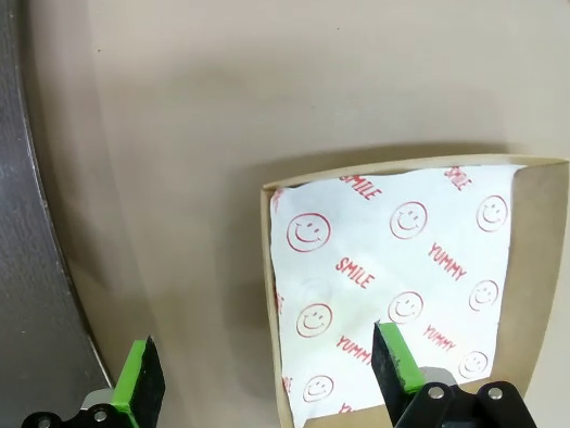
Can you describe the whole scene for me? The camera looks down at a plain beige surface, with a dark area along the left edge. On the right is an open brown cardboard box lined with white paper that has red smiley faces and the words "SMILE" and "YUMMY" on it, and nothing appears to be inside. Two black gripper fingers with bright green pads reach in from the bottom, one of them overlapping the box.
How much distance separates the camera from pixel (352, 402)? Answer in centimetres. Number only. 19.7
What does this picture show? An open cardboard box lined with white paper printed with red smiley faces sits on a beige surface, with the green-tipped black fingers of a gripper at the bottom edge.
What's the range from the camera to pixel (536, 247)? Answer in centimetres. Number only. 16.7
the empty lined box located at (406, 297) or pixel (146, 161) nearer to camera pixel (146, 161)
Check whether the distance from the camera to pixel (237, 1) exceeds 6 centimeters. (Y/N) Y
